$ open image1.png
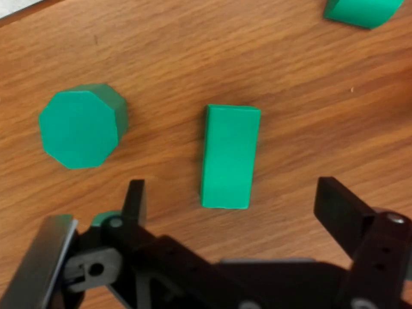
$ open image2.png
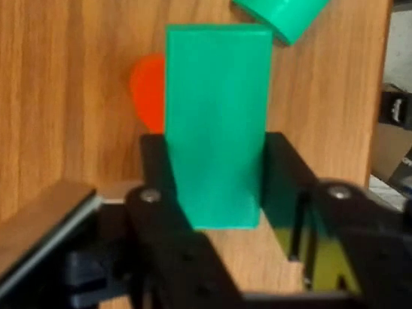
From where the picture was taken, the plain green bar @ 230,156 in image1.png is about 7.4 in away.
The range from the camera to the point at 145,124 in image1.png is 7.8 in.
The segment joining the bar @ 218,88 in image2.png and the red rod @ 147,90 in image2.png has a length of 3.8 in.
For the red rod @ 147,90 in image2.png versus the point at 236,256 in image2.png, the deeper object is the point at 236,256 in image2.png.
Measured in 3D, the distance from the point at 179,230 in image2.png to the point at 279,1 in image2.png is 7.0 in.
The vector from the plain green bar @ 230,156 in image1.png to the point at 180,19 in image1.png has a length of 3.4 in.
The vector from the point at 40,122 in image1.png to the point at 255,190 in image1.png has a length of 5.5 in.
